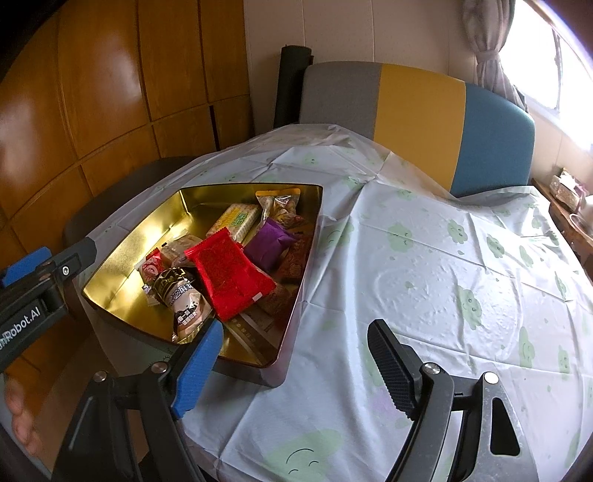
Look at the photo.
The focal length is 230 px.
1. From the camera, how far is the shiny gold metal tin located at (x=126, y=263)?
28.5 centimetres
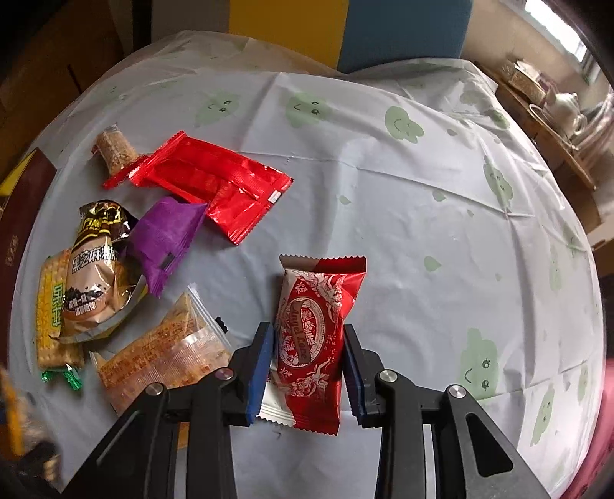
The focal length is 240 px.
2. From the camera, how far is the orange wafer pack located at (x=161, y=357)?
9.4 centimetres
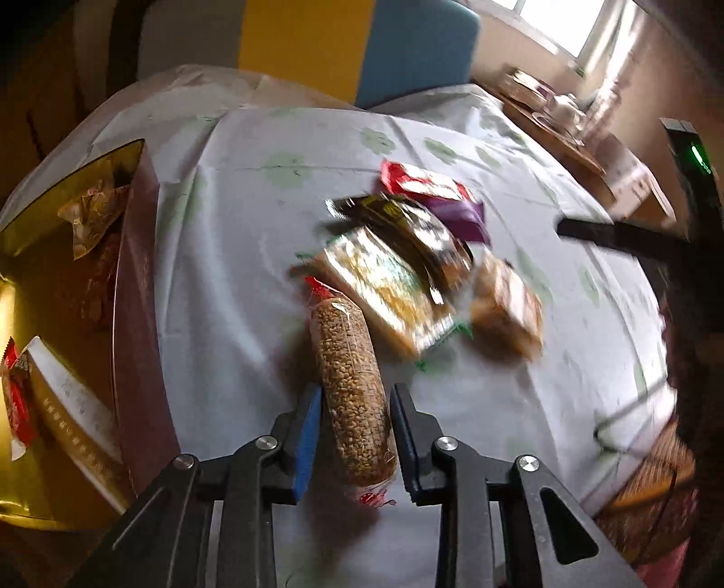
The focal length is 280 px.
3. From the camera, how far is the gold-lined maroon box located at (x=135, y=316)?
10.6 centimetres
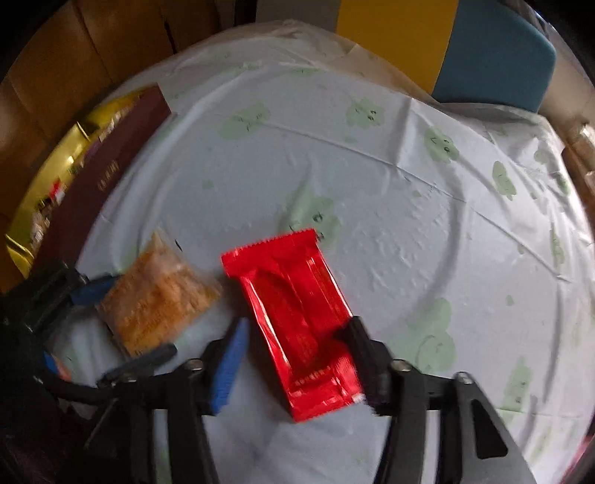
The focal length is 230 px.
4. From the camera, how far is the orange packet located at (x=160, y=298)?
12.4 centimetres
